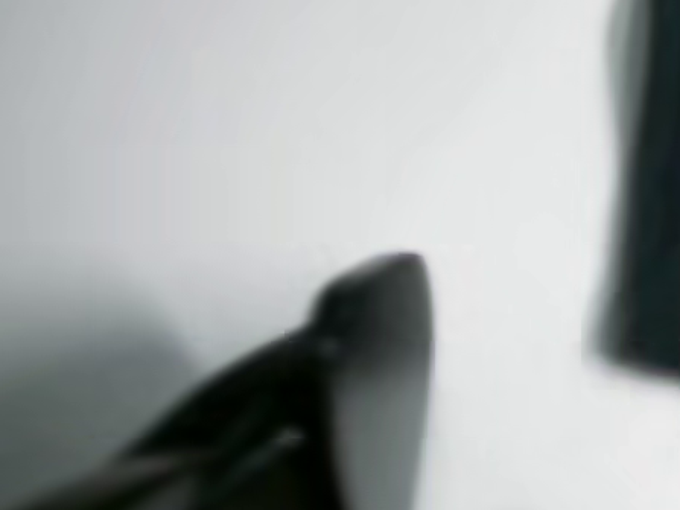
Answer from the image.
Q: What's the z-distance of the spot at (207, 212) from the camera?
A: Somewhere near 0.227 m.
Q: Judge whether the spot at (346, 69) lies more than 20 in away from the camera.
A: No.
